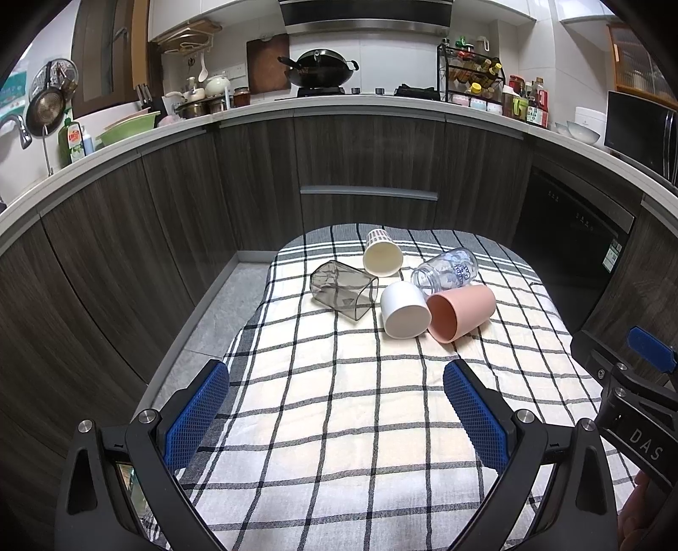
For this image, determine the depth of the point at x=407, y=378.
Its depth is about 32.0 centimeters.
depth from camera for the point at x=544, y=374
29.4 centimeters or so.
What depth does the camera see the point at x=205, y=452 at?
The depth is 23.6 centimeters.
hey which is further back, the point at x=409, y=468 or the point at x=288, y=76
The point at x=288, y=76 is farther.
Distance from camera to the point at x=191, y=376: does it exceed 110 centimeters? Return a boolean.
false
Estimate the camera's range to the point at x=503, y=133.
75.6 centimeters from the camera.
